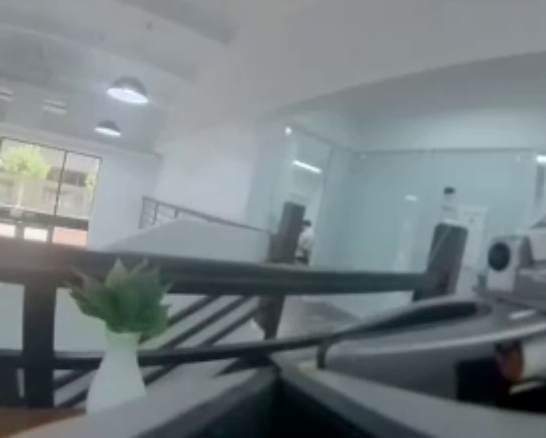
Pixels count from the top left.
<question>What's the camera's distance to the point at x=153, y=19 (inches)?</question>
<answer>Maybe 146.4 in.</answer>
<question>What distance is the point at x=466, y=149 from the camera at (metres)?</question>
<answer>3.222 m from the camera.</answer>
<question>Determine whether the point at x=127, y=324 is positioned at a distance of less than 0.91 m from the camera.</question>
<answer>Yes.</answer>
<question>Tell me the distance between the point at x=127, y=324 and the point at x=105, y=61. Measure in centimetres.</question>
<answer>Around 596.3 cm, point to point.</answer>
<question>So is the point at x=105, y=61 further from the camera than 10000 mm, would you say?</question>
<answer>No.</answer>
